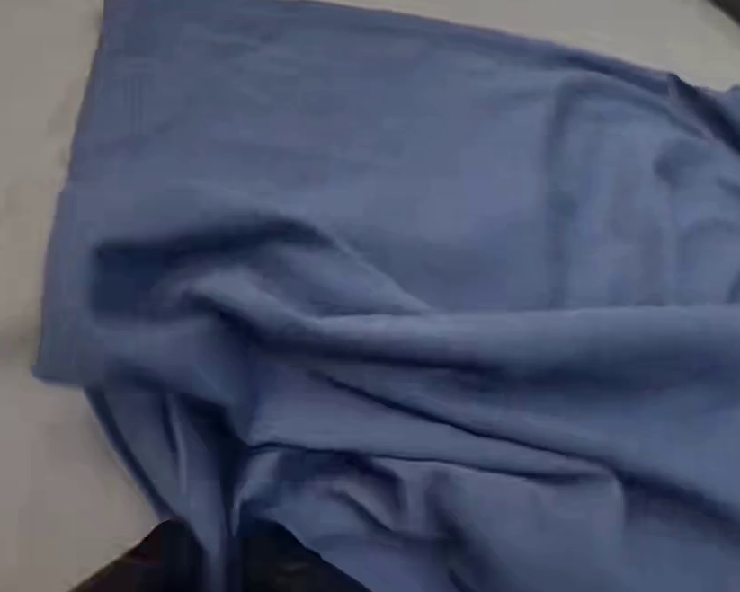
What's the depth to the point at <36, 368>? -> approximately 0.111m
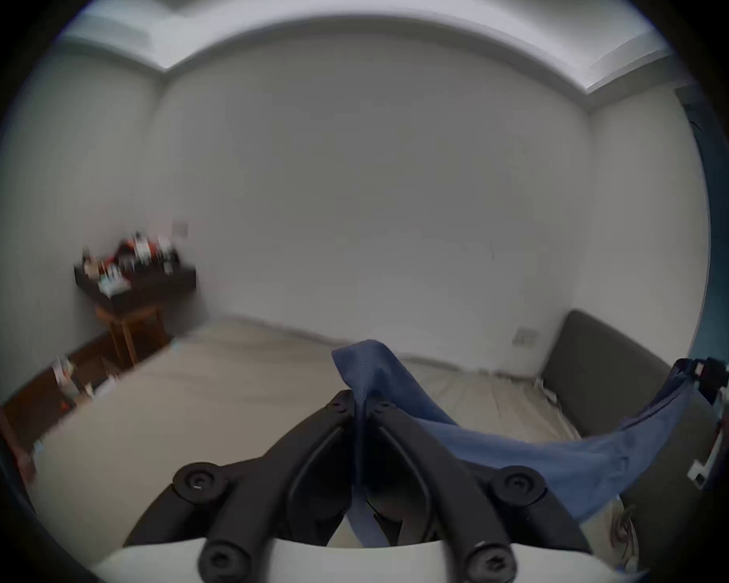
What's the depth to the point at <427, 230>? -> approximately 0.970m
